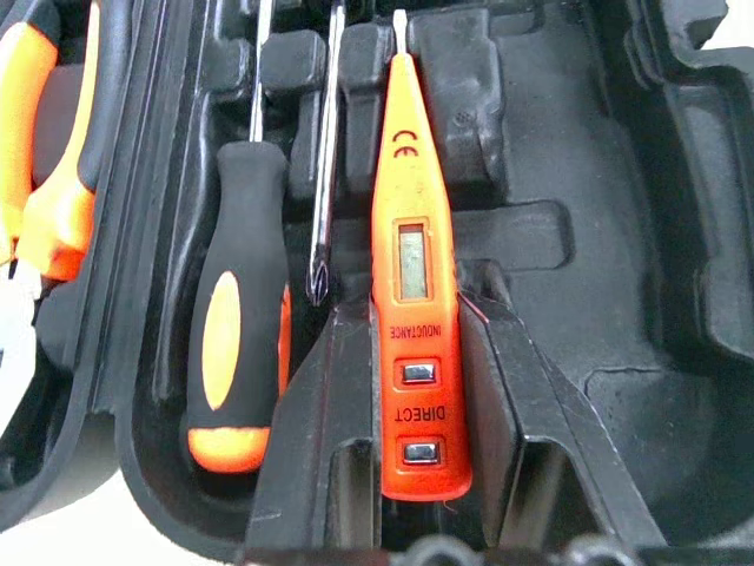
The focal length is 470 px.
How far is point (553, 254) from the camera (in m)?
0.12
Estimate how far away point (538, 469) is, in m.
0.06
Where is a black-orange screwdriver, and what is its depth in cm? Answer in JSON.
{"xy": [237, 355], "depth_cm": 10.3}
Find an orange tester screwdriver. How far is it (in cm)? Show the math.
Position in the image: (415, 270)
Edges: (373, 257), (453, 253)
Apparent size = √((453 − 373)² + (257 − 253)²) = 80 px
True size ≈ 1.6 cm
Depth = focal length × true size / apparent size = 470 × 1.6 / 80 = 9.4 cm
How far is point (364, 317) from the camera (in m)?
0.08
